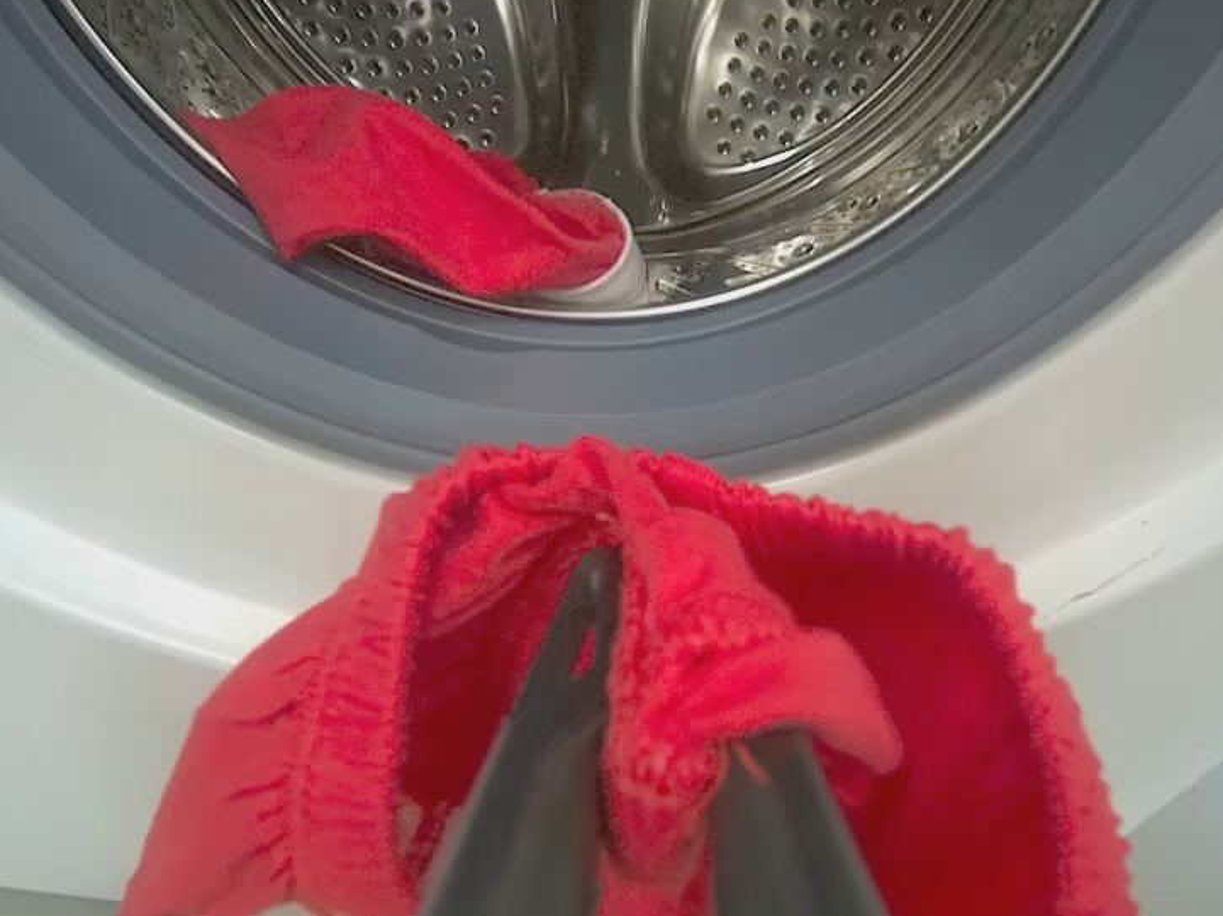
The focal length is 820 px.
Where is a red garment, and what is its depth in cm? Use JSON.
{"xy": [351, 170], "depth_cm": 24.3}
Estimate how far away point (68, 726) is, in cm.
27.0
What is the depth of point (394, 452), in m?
0.223
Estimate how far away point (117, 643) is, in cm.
24.2
